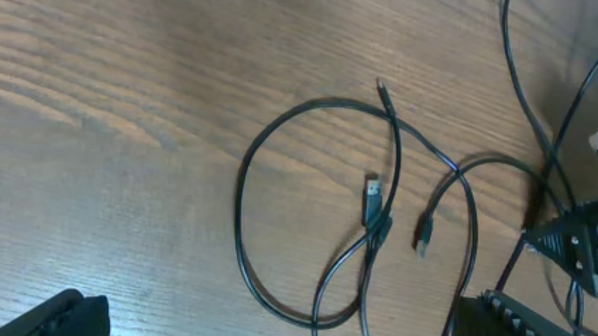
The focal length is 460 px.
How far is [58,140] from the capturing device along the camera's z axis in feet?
1.061

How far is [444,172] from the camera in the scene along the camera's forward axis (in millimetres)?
416

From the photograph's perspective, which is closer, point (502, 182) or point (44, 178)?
point (44, 178)

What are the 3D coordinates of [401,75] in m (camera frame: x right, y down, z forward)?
(0.091, -0.082, 0.409)

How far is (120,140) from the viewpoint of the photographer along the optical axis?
1.102 feet

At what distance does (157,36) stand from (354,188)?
201mm

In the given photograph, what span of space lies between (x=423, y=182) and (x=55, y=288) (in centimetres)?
30.4

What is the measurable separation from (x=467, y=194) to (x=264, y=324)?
21.3 centimetres

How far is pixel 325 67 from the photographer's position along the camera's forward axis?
38.8 cm

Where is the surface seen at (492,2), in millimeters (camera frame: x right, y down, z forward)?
(188, -161, 444)

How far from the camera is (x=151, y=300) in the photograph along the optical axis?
33.6cm

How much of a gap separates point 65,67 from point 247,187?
162mm

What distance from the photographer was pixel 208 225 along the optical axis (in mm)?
352

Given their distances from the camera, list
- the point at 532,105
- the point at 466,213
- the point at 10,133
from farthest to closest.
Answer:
the point at 532,105 > the point at 466,213 > the point at 10,133

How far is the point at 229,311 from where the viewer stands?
0.353m

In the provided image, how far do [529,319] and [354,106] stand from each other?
321 mm

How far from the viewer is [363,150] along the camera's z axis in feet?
1.292

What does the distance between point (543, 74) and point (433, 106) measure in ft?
0.434

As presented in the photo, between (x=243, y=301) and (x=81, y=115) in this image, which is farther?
(x=243, y=301)

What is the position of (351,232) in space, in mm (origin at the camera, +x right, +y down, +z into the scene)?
(44, 53, 386)

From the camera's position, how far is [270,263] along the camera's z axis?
0.364 m

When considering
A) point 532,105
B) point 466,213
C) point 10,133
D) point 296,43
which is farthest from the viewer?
point 532,105
